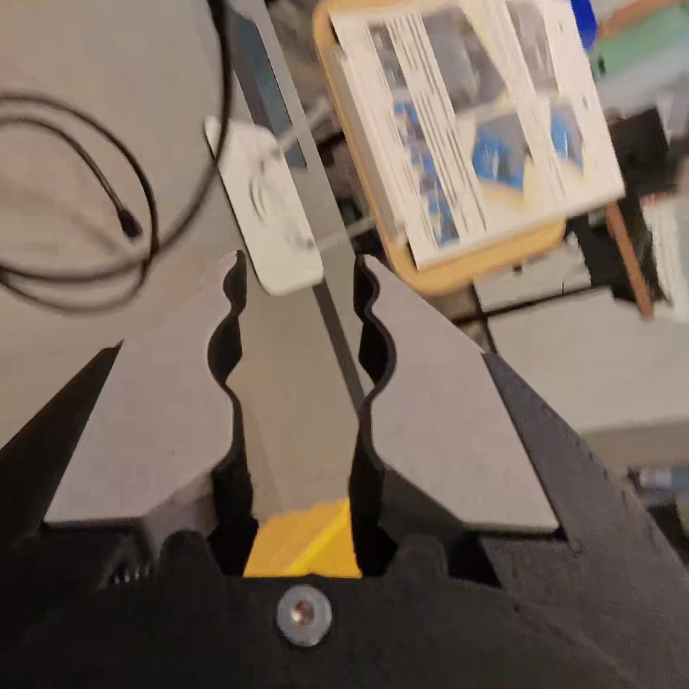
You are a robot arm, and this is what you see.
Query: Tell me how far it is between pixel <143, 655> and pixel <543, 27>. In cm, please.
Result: Approximately 73.7 cm.
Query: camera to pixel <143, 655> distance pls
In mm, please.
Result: Approximately 48 mm.
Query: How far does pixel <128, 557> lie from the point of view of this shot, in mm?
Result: Approximately 61 mm.
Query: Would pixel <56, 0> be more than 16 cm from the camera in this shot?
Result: Yep.
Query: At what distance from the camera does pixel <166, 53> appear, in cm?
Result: Approximately 47.4 cm.
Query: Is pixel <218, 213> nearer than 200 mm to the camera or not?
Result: Nope.
